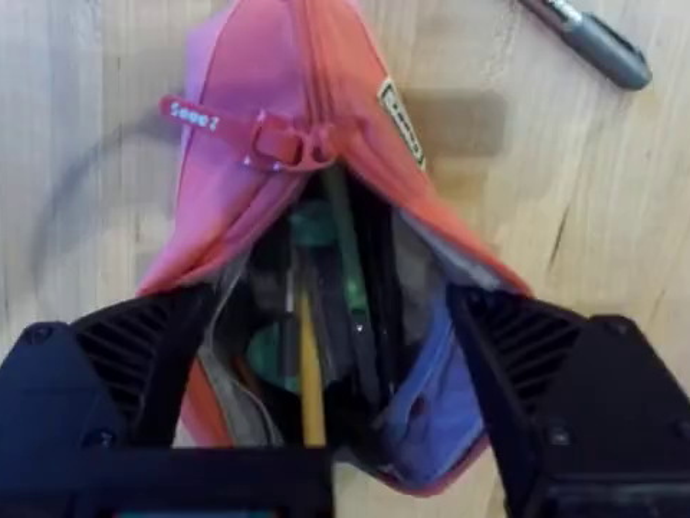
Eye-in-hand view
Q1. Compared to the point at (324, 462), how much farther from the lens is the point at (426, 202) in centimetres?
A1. The depth of the point at (426, 202) minus the depth of the point at (324, 462) comes out to 9.3 cm.

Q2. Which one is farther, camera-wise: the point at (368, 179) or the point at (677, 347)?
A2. Given the point at (368, 179) and the point at (677, 347), the farther one from the lens is the point at (677, 347).

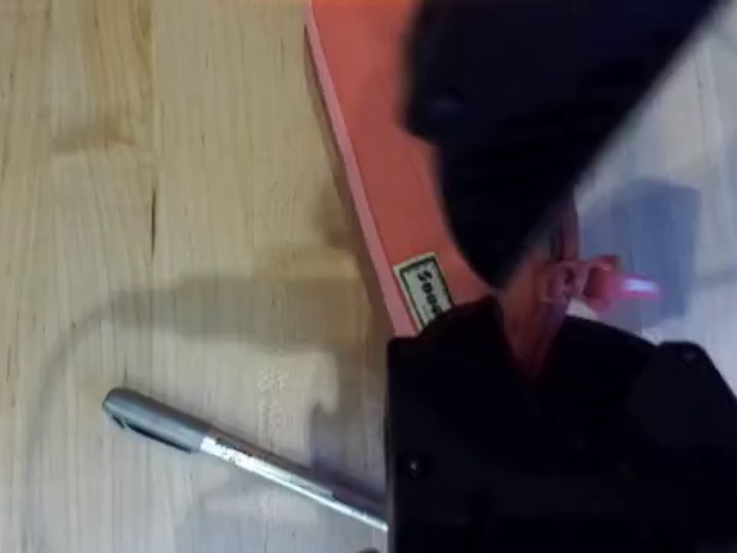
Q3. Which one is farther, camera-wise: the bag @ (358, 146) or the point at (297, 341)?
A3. Given the bag @ (358, 146) and the point at (297, 341), the farther one from the lens is the point at (297, 341).

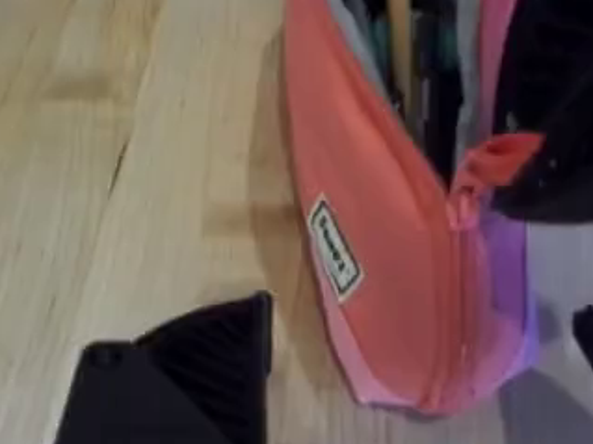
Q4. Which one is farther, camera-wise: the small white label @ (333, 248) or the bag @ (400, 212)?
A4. Given the small white label @ (333, 248) and the bag @ (400, 212), the farther one from the lens is the small white label.

